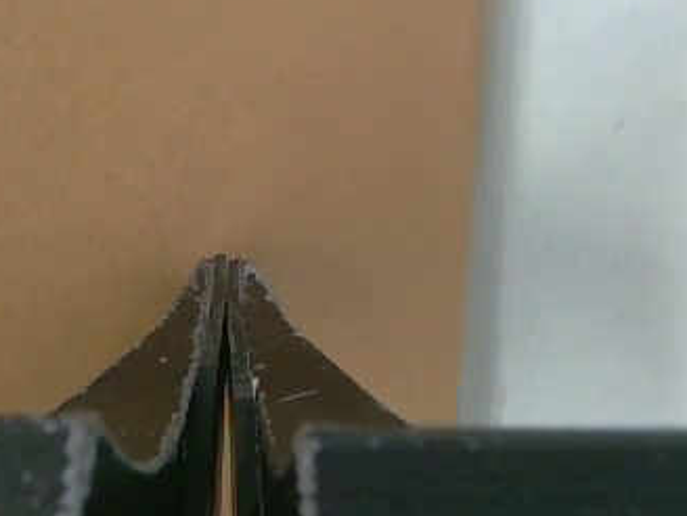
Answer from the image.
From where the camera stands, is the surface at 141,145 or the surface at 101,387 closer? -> surface at 101,387
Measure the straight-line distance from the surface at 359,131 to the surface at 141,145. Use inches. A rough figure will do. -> 2
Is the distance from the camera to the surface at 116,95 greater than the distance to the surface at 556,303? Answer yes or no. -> No.
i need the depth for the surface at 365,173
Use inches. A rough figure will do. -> 8
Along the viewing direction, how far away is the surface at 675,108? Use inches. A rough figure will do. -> 8
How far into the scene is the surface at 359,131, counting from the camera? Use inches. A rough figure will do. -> 7
